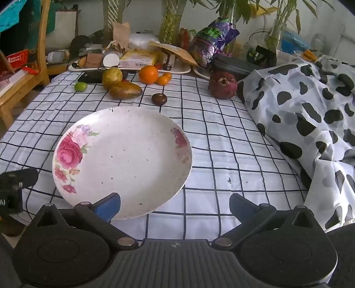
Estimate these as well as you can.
Q: Between point x=242, y=121 and the brown paper bag @ x=121, y=33, which is further from where the shot was taken?
A: the brown paper bag @ x=121, y=33
Q: The yellow box @ x=138, y=59: more than 30 cm from the lens or not?
A: yes
Q: Looking at this photo, what's the depth of point x=113, y=86? Give it in centimetres.
A: 32.6 cm
Q: How distant is the brown paper bag @ x=121, y=33 from the yellow box @ x=138, y=59? Give it in centimetres.
A: 13.5 cm
